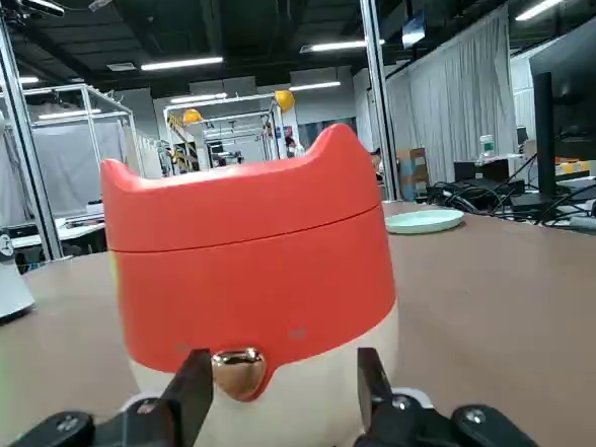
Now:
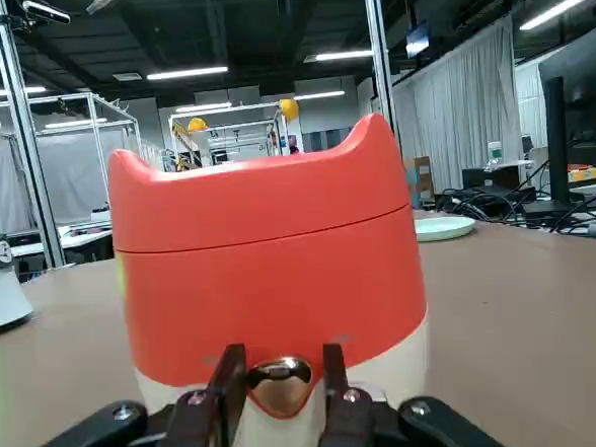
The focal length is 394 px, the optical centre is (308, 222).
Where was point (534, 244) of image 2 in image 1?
[519, 236]
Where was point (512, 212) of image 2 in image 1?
[500, 205]
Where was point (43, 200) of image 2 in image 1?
[40, 194]
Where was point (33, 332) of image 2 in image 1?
[35, 323]
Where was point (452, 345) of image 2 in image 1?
[432, 332]
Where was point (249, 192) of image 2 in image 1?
[239, 196]
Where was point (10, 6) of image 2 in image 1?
out of view
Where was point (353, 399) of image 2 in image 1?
on the gripper
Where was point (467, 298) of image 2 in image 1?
[450, 288]
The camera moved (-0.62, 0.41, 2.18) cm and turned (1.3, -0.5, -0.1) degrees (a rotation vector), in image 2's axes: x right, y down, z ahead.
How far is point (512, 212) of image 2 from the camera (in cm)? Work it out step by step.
Same point in image 1: (500, 205)
Lens distortion: small
With the camera's turn undone = (500, 205) rotated by (-1.3, 0.5, 0.1) degrees = (504, 214)
Disparity in x = 504 - 512 = -8 px, too small to triangulate
Depth by eye ≈ 87.3 cm
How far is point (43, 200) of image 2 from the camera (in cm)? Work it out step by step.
Same point in image 1: (40, 194)
Lens distortion: small
With the camera's turn undone = (40, 194) rotated by (-1.3, 0.5, 0.1) degrees = (45, 203)
Disparity in y = 203 - 200 = 3 px, too small to triangulate
Depth by eye ≈ 117.7 cm
